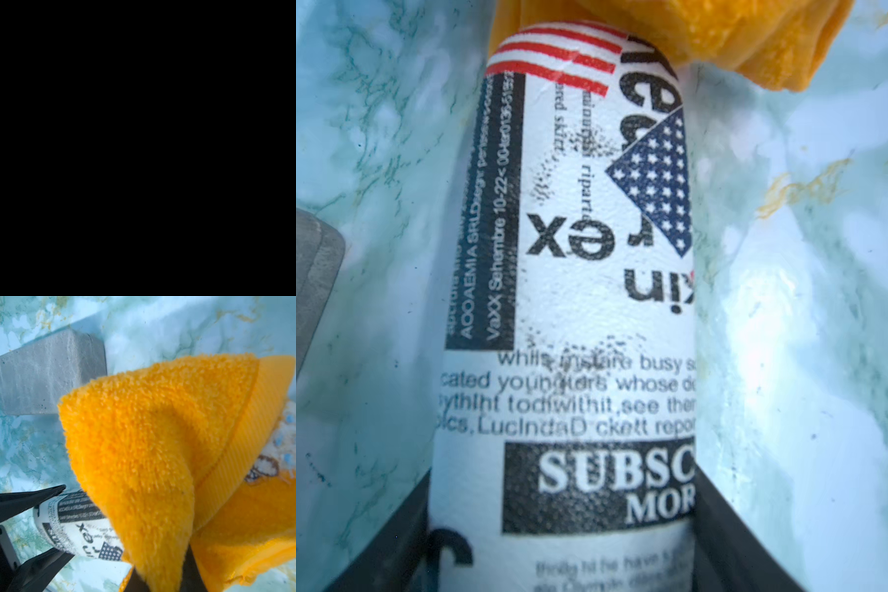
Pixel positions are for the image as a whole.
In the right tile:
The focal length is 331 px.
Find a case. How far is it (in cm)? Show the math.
Location: (582, 257)
Endpoints: (447, 305), (693, 308)
Span in pixels = sqrt((693 - 447)^2 + (308 - 305)^2) = 246 px
Actual span: about 5.6 cm
Depth = focal length * actual span / span in pixels = 331 * 5.6 / 246 = 7.5 cm
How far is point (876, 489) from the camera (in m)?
0.111
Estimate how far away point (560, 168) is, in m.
0.077
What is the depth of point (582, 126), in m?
0.081
